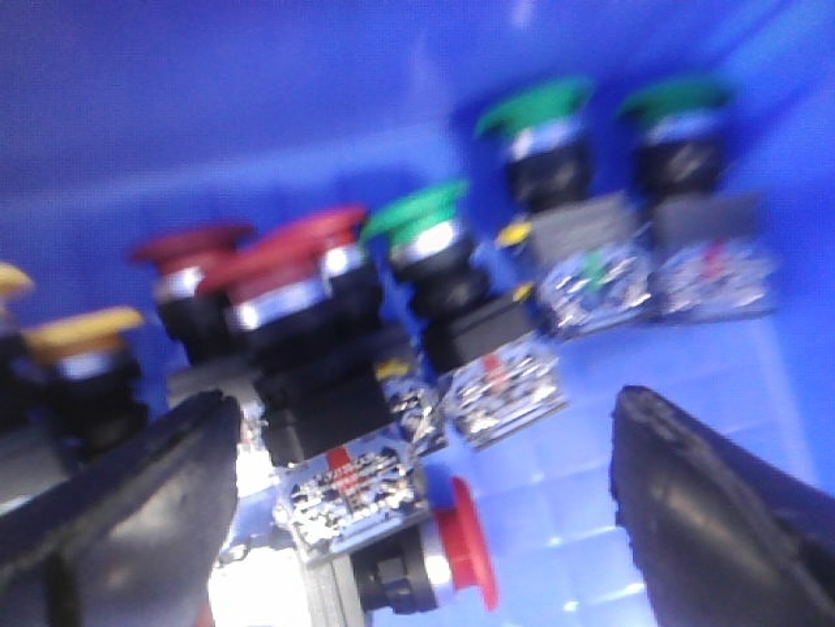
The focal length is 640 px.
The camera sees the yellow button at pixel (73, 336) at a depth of 7 inches.
